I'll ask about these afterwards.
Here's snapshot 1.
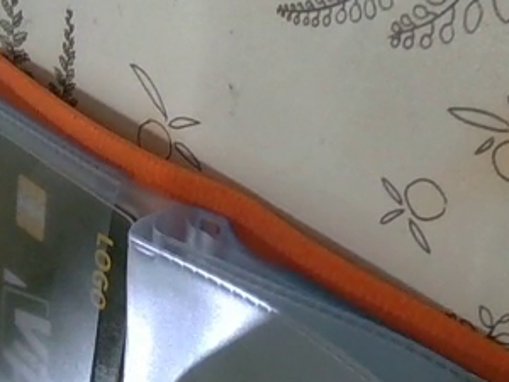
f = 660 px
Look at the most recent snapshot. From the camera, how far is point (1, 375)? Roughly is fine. Approximately 15 centimeters
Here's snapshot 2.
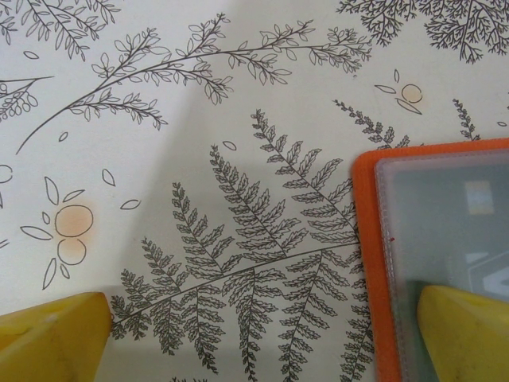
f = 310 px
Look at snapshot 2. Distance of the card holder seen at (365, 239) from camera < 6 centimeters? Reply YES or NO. NO
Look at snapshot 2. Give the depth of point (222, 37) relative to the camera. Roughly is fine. Approximately 11 centimeters
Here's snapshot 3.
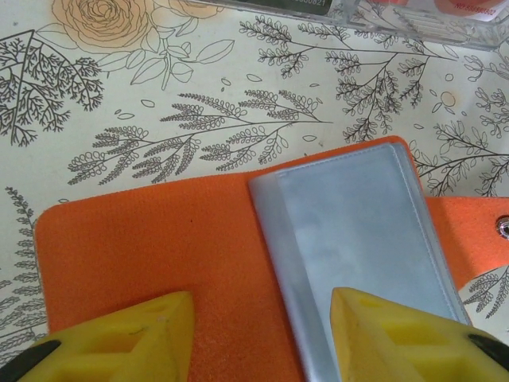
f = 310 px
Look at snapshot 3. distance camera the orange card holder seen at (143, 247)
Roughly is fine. Approximately 10 centimeters
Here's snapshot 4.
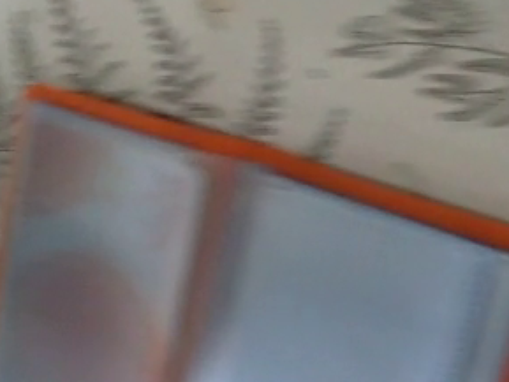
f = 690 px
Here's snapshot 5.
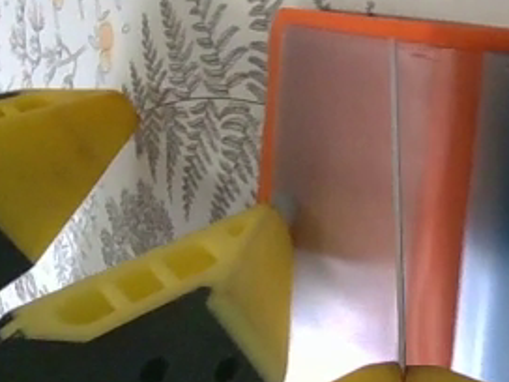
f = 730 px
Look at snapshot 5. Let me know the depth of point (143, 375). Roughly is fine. Approximately 15 centimeters
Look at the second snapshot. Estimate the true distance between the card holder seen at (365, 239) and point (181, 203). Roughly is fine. Approximately 6 centimeters
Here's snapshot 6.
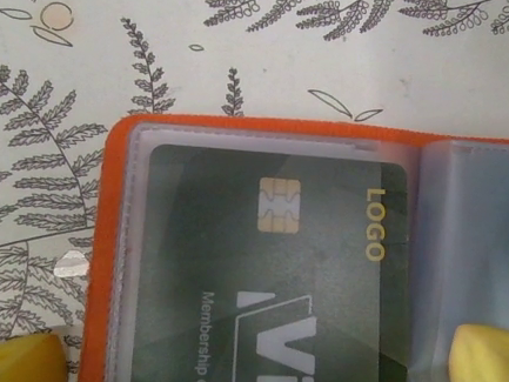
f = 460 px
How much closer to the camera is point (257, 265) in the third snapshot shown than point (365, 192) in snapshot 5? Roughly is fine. 6 centimeters
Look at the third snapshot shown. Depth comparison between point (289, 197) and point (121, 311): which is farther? Point (289, 197)
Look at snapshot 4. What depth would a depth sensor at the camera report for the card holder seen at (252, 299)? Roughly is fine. Approximately 17 centimeters
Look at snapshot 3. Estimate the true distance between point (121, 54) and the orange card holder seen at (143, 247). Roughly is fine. Approximately 8 centimeters
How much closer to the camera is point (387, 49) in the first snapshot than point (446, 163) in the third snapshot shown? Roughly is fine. 7 centimeters
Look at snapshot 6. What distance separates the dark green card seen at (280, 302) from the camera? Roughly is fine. Approximately 9 centimeters
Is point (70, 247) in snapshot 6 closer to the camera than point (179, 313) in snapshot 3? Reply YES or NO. NO
